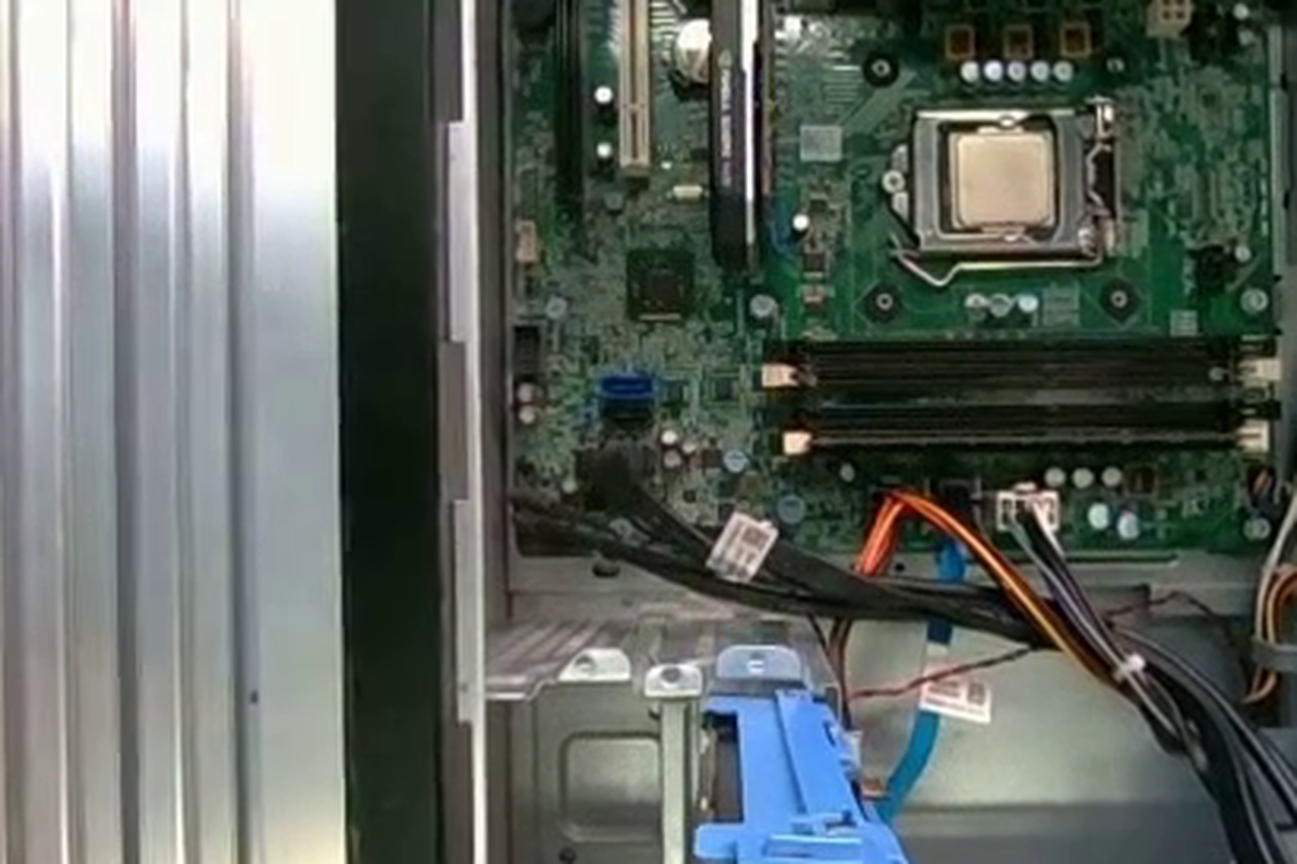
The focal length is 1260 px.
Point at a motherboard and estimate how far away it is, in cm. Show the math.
Location: (890, 93)
Edge pixels: (510, 148), (1270, 148)
Size in pixels = 1270 - 510 = 760 px
Real size ≈ 24.2 cm
Distance = focal length · real size / size in pixels = 1260 · 24.2 / 760 = 40.1 cm
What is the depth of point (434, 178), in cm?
24.7
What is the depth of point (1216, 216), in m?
0.398
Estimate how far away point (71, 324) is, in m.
0.424
